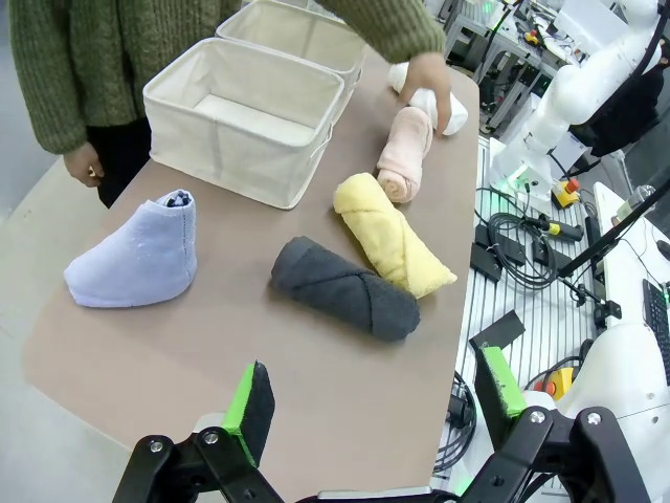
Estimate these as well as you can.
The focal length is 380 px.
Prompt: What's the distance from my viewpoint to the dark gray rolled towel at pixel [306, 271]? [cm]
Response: 48.4

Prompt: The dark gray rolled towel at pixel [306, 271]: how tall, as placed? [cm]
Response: 8.2

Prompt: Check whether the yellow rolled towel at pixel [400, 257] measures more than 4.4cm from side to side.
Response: yes

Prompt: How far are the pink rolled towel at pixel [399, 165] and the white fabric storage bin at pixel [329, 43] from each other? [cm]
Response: 38.4

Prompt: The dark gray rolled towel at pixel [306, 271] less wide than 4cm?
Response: no

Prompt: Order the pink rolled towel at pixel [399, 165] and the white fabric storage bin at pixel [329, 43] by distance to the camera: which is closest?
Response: pink rolled towel

